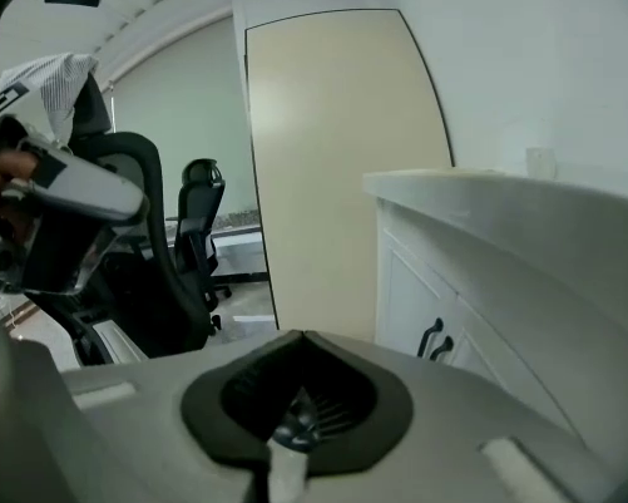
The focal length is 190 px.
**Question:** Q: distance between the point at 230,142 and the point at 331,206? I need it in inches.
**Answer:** 46.2 inches

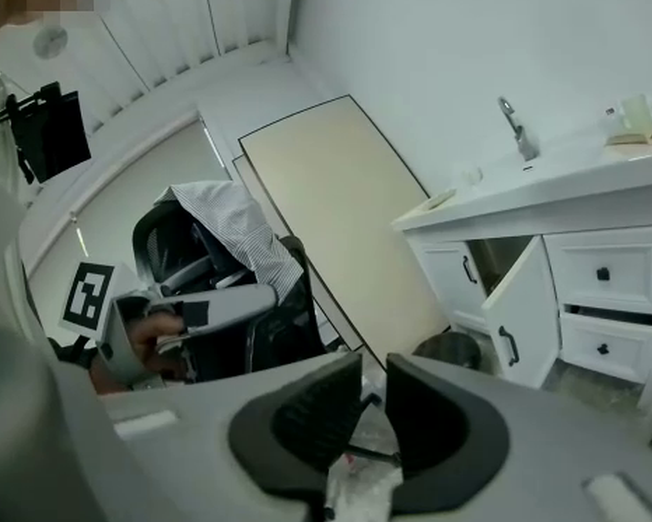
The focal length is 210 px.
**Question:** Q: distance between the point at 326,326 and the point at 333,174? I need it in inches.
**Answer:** 47.7 inches

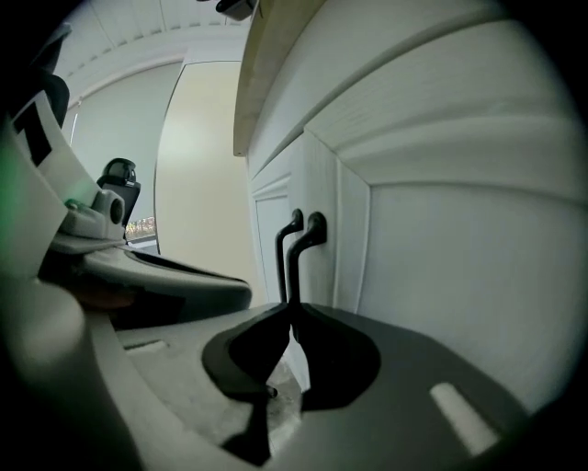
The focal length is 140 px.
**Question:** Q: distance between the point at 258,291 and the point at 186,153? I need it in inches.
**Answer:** 30.5 inches

